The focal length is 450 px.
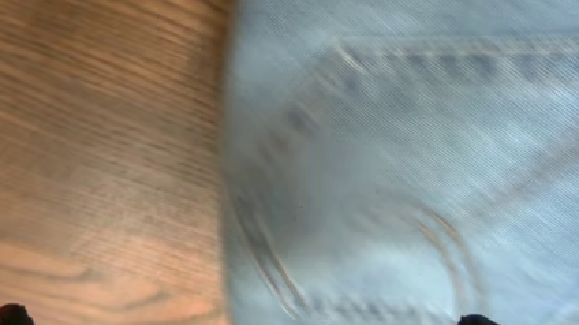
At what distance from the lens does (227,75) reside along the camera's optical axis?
181 mm

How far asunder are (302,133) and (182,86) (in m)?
0.055

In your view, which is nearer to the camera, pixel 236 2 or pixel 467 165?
pixel 236 2

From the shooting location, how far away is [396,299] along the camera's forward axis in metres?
0.239

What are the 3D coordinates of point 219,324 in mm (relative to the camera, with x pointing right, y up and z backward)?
(-38, -88, -236)

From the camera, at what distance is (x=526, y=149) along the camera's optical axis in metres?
0.209

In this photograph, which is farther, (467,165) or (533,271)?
(533,271)

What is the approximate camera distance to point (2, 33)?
0.165 metres

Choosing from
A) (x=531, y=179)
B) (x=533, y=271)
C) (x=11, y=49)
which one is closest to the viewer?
(x=11, y=49)

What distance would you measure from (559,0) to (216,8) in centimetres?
13.3

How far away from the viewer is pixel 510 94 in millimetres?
197

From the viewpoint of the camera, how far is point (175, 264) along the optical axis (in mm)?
217

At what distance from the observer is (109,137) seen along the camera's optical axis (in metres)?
0.187

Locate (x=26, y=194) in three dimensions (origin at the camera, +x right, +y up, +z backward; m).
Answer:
(-0.122, -0.015, -0.194)

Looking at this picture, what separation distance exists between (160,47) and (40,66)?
5.0cm

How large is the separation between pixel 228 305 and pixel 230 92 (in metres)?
0.115

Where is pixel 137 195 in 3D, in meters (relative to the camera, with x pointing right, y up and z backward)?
(-0.071, -0.016, -0.200)

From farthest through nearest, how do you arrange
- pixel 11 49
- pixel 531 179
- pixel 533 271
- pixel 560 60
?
pixel 533 271
pixel 531 179
pixel 560 60
pixel 11 49

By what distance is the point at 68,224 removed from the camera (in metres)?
0.202

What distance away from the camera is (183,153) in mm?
193

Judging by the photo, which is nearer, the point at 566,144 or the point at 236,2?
the point at 236,2

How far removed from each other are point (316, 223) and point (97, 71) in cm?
11.9

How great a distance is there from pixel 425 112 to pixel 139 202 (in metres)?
0.133
